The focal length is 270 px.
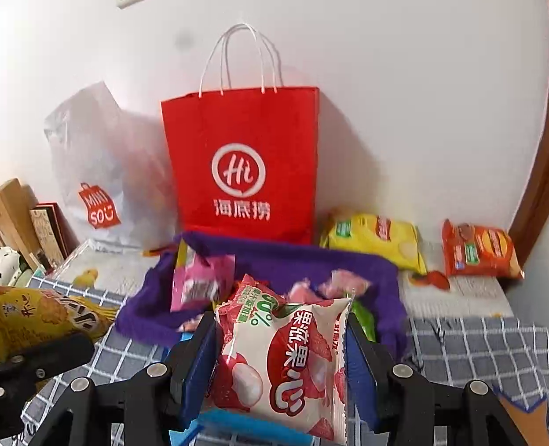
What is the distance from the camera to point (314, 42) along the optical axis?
14.06 inches

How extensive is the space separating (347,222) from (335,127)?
16.6cm

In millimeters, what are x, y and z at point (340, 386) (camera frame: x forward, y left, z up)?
(89, -26, -63)

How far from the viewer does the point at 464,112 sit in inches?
14.17

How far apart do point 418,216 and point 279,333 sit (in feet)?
1.597

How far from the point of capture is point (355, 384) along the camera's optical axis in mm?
81

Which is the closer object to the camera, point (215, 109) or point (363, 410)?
point (363, 410)

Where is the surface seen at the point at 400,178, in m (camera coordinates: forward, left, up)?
(0.459, -0.230, 0.086)

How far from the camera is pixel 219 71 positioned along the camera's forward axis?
0.407m

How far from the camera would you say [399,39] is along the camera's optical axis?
32.3 centimetres

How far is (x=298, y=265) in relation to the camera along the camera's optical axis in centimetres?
42.9

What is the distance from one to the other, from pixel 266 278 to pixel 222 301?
0.085 meters

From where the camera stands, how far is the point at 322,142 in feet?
1.493

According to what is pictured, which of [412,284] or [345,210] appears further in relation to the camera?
[345,210]

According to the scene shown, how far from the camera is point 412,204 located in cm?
47.9

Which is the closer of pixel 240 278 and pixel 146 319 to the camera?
pixel 146 319

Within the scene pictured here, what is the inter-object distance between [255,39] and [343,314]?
431mm

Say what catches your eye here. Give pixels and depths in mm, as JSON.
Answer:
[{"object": "yellow chip bag", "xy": [376, 239], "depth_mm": 436}, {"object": "blue tray", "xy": [257, 428], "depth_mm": 181}, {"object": "orange snack bag", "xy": [478, 250], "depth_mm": 403}, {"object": "red paper bag", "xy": [243, 160], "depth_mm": 388}, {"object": "purple cloth", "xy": [274, 262], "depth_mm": 439}]
